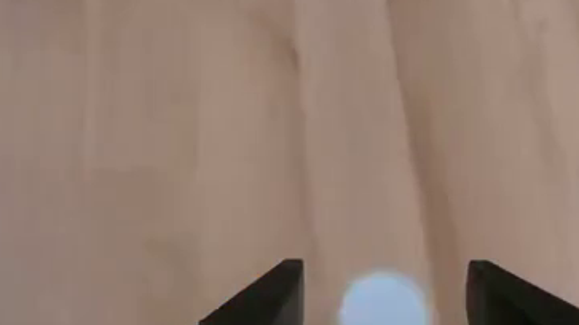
<question>How far forward along the gripper's pointing direction does the white cap sit relative to the gripper's fingertips?
1) 2.1 in
2) 1.2 in</question>
<answer>2)</answer>
<question>hand lined up w/ the white cap to within 2 in?
1) Yes
2) No</question>
<answer>1)</answer>
